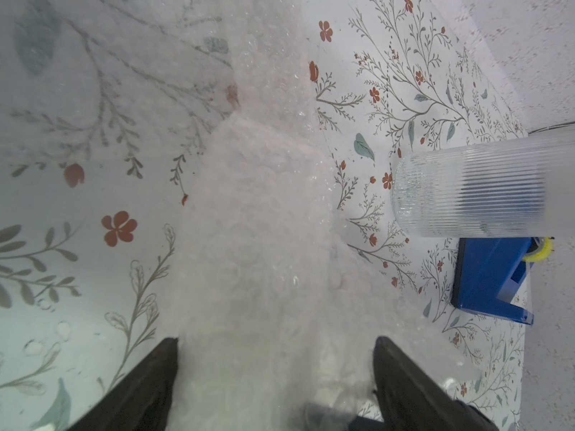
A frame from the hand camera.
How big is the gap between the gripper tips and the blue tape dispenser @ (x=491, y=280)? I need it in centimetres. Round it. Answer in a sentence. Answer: Measured at the fingertips, my distance to the blue tape dispenser @ (x=491, y=280) is 32 centimeters.
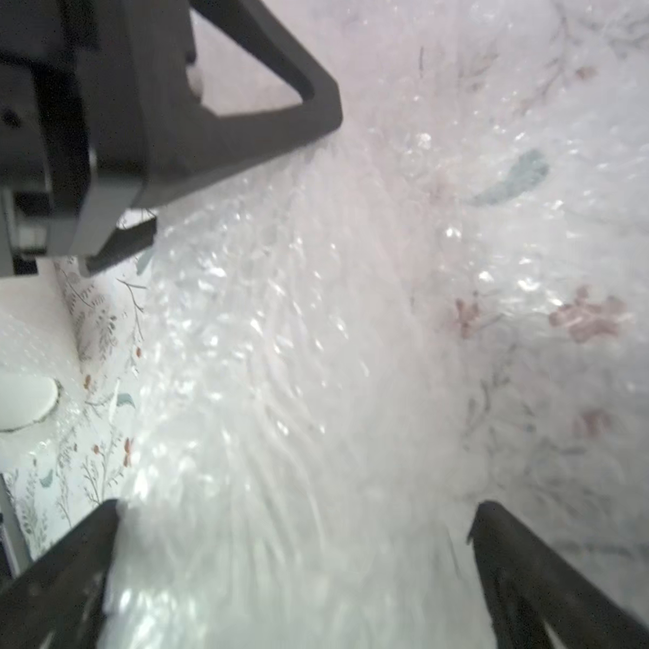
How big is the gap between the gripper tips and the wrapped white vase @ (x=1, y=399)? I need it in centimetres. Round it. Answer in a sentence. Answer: Measured at the fingertips, my distance to the wrapped white vase @ (x=1, y=399) is 29 centimeters.
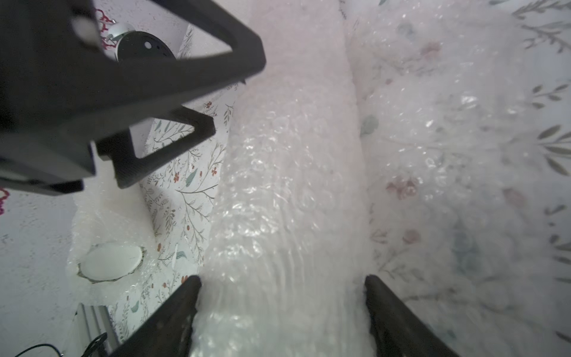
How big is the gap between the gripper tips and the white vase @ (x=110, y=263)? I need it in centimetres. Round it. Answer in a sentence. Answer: Measured at the fingertips, my distance to the white vase is 31 centimeters.
